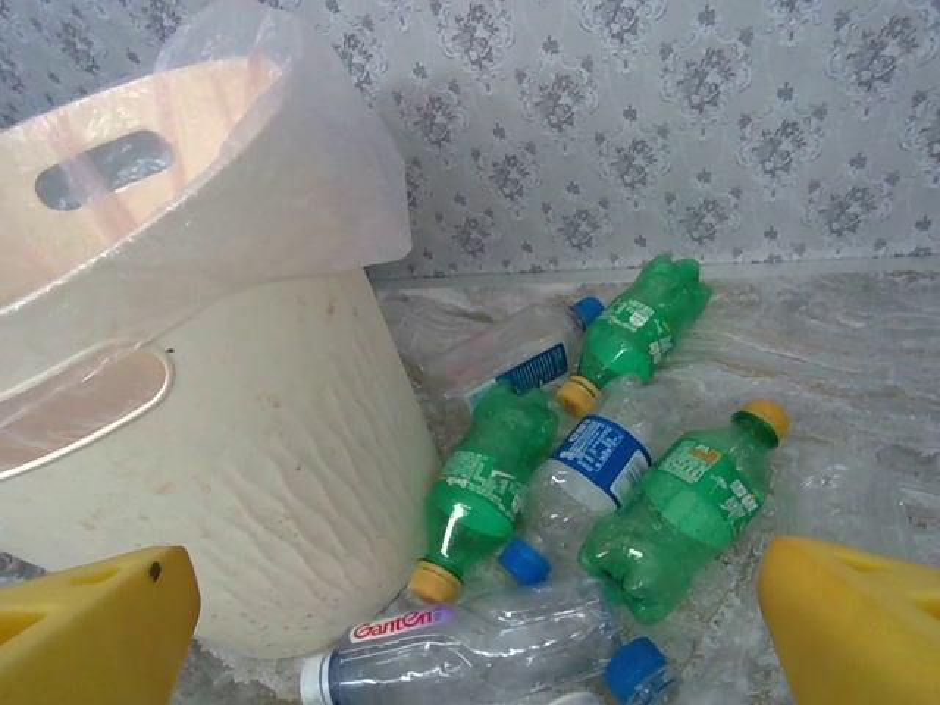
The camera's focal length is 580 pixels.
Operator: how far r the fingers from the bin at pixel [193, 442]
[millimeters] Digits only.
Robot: 177
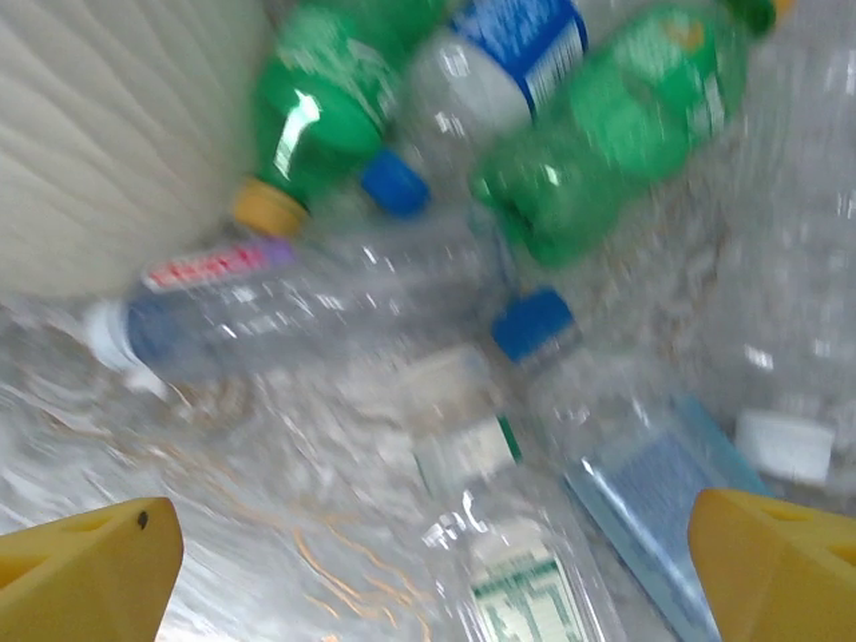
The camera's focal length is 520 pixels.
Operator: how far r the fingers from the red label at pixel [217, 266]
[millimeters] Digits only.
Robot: 155
